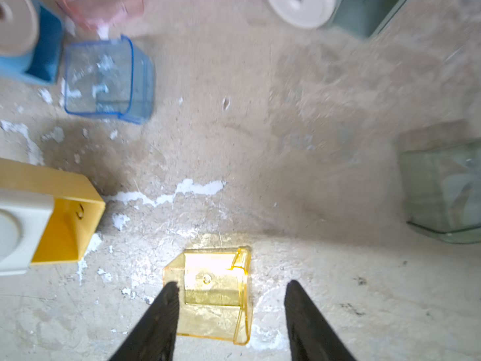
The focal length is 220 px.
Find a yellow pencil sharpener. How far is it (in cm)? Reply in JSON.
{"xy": [1, 189], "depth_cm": 12.1}
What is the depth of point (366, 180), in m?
0.165
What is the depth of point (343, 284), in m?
0.167
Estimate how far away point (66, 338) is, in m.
0.196
